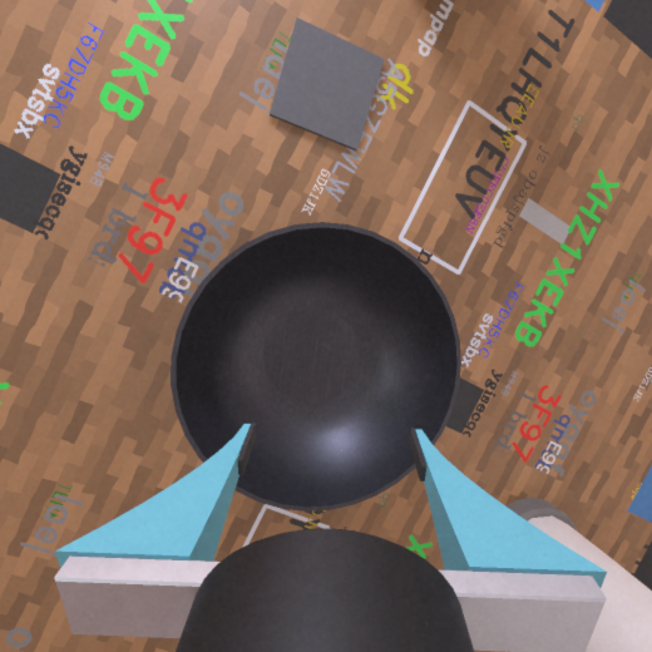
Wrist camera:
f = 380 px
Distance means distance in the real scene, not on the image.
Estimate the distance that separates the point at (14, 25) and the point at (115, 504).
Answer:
0.324 metres
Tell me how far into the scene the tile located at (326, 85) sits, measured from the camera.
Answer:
0.278 metres
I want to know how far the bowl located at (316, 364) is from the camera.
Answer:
0.299 metres
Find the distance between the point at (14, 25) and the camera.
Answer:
0.244 metres
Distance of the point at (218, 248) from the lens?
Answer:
0.280 metres
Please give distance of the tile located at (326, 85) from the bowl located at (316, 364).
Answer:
0.202 metres
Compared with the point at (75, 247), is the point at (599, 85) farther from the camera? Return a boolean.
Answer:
True
